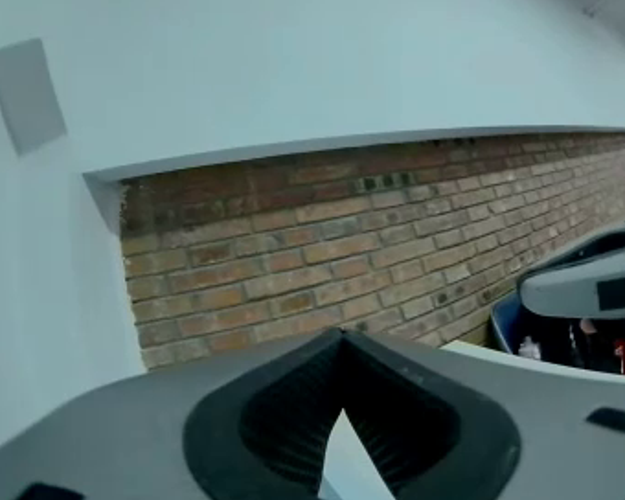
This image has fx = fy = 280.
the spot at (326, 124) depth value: 65.6 cm
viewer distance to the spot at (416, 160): 87.6 cm
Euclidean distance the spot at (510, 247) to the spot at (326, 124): 84.9 cm
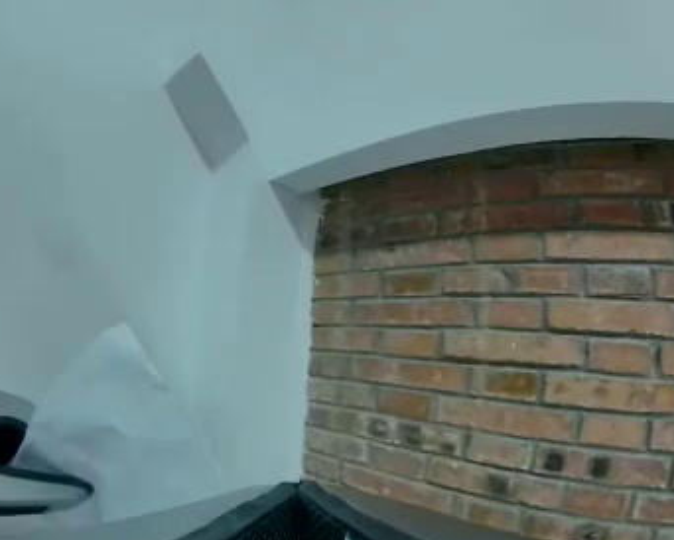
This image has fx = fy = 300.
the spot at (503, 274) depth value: 50.1 cm
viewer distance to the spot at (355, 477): 52.7 cm
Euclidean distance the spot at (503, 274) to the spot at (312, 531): 52.8 cm
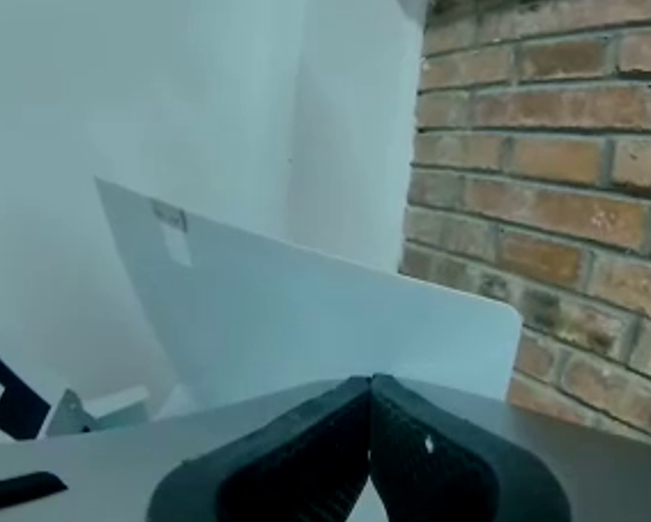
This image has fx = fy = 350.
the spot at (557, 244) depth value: 33.3 cm
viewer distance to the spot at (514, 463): 6.4 cm
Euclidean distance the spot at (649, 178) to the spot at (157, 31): 66.8 cm
